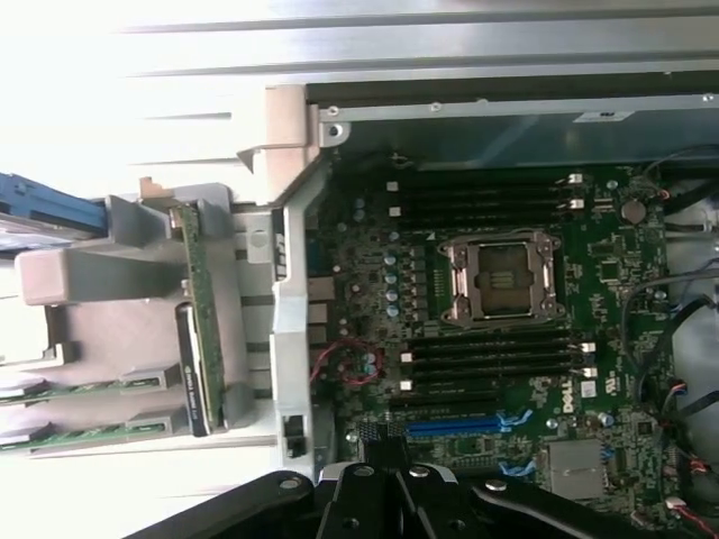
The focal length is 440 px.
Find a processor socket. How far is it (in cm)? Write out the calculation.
Pixel: (502, 272)
Opposite edges: (453, 282), (552, 276)
Span in pixels = sqrt((552 - 453)**2 + (282 - 276)**2) = 99 px
Actual span ~ 8.2 cm
Distance from the camera = focal length * actual span / span in pixels = 440 * 8.2 / 99 = 36.4 cm
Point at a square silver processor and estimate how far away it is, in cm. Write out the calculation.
Pixel: (575, 460)
Opposite edges: (549, 471), (602, 469)
Span in pixels = sqrt((602 - 549)**2 + (471 - 469)**2) = 53 px
Actual span ~ 4.3 cm
Distance from the camera = focal length * actual span / span in pixels = 440 * 4.3 / 53 = 35.7 cm
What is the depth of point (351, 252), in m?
0.360
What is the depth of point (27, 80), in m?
0.378
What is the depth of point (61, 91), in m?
0.378
